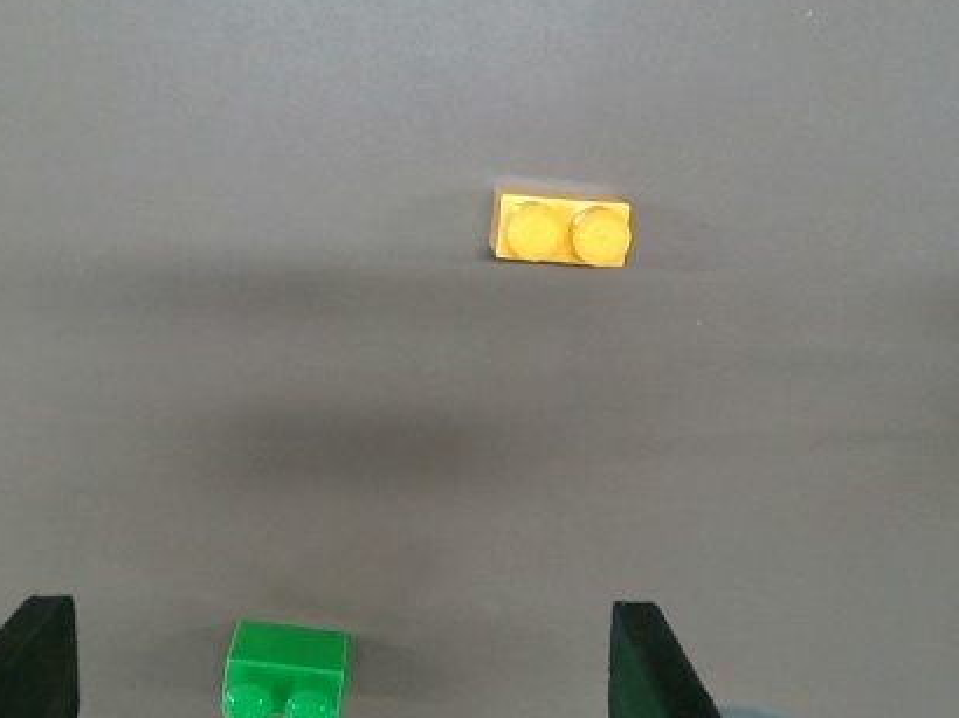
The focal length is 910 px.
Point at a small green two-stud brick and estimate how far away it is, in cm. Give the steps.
Pixel: (284, 677)
Edge pixels: (223, 672), (344, 686)
Size in pixels = sqrt((344 - 223)**2 + (686 - 672)**2) = 122 px
Physical size ~ 6.4 cm
Depth = focal length * physical size / size in pixels = 910 * 6.4 / 122 = 47.7 cm
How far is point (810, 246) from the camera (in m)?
0.48
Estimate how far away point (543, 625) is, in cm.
51.4
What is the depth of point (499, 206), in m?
0.44
